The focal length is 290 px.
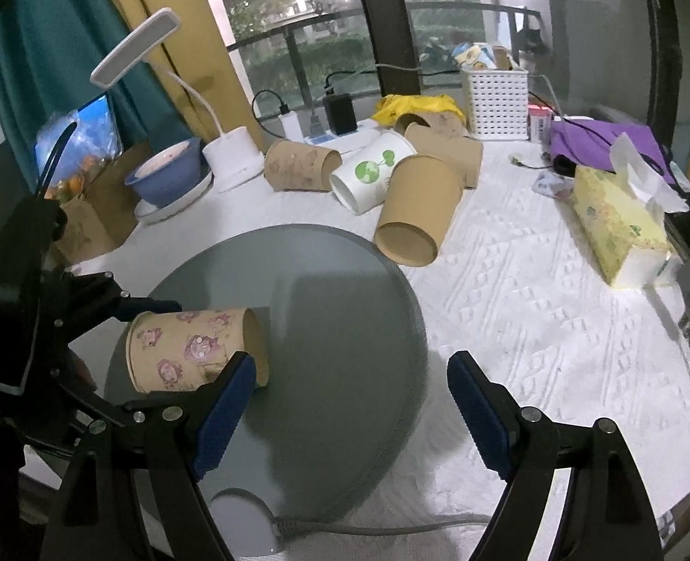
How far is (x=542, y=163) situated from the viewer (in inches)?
11.64

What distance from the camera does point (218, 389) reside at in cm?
8.4

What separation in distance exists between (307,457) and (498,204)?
0.280 m

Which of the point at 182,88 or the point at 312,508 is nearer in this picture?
the point at 312,508

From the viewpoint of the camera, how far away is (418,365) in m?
0.175

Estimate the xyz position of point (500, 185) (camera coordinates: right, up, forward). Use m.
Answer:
(0.175, 0.107, 0.282)

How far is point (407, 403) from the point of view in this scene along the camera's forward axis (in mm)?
160

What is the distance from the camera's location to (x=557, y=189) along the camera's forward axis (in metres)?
0.251

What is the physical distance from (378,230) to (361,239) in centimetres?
5.3

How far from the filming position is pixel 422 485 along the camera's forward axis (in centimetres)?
12.6

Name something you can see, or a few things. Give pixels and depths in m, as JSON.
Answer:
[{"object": "white cup", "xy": [372, 174], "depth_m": 0.270}, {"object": "yellow bag", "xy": [417, 103], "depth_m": 0.370}, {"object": "plain brown cup", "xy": [419, 210], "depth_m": 0.203}, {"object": "mat", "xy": [346, 325], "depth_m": 0.208}, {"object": "brown printed cup", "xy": [301, 165], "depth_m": 0.333}, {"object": "white textured tablecloth", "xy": [545, 305], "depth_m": 0.176}]

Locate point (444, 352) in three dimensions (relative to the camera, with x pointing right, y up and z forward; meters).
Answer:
(0.065, -0.047, 0.178)

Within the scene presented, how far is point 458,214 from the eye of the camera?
264 millimetres

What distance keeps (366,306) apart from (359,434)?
0.311ft

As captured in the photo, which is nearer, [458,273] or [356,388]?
[356,388]

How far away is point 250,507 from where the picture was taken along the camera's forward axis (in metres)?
0.124

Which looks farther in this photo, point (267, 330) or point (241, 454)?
point (267, 330)

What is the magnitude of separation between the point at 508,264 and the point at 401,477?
177mm
